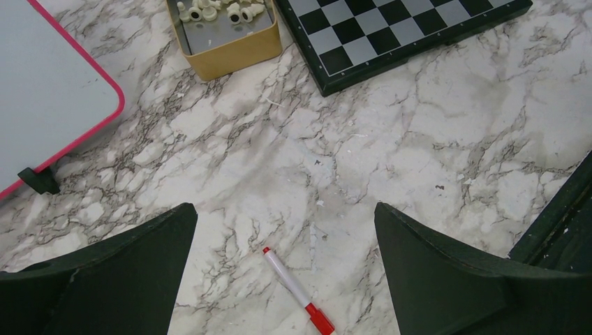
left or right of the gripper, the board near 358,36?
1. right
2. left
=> 1. right
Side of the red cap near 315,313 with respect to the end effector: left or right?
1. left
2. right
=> 2. right
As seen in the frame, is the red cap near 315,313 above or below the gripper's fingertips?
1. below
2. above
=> 1. below
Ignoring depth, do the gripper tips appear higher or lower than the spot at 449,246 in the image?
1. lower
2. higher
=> 2. higher
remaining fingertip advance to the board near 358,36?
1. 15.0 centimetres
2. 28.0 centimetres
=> 2. 28.0 centimetres
